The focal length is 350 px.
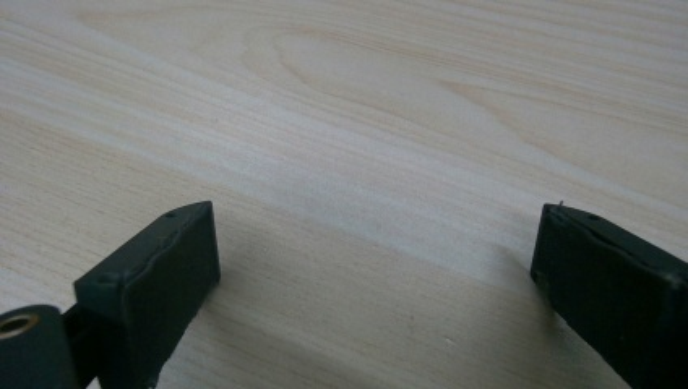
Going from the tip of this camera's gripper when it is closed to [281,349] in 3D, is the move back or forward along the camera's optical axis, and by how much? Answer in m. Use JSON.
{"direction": "back", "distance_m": 0.021}

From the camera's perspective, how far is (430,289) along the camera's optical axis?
98mm

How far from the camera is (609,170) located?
116 mm

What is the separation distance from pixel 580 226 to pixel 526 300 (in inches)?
1.32

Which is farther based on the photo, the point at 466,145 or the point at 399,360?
the point at 466,145

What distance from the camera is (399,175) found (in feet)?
0.378

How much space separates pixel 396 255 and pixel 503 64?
92 mm

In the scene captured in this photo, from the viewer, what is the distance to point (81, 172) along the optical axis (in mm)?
116

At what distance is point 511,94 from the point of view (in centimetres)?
13.1

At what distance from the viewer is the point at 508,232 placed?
10.6 cm

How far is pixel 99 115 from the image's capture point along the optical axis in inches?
4.99

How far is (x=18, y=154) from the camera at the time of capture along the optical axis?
0.391 ft

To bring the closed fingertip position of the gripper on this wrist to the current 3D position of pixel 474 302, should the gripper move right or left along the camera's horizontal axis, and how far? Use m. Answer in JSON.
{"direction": "right", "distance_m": 0.027}

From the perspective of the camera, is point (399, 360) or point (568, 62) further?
point (568, 62)

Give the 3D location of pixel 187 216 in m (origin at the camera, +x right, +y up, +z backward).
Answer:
(-0.033, -0.005, -0.075)

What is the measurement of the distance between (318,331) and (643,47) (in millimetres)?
169

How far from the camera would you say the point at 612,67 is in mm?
138

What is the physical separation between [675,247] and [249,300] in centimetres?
12.6

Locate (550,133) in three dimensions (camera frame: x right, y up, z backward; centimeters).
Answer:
(7.3, 2.1, -12.3)

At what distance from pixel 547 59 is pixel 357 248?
11.1cm

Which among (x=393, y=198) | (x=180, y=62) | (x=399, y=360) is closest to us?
(x=399, y=360)

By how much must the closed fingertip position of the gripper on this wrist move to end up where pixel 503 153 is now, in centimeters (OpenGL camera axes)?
(4.6, 2.0, -0.7)

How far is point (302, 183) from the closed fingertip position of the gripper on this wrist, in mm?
24

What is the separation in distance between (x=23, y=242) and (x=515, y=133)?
0.161 metres

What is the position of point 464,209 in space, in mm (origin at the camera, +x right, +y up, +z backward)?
(38, -5, -110)

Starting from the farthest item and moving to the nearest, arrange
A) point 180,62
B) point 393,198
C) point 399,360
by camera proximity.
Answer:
point 180,62 → point 393,198 → point 399,360
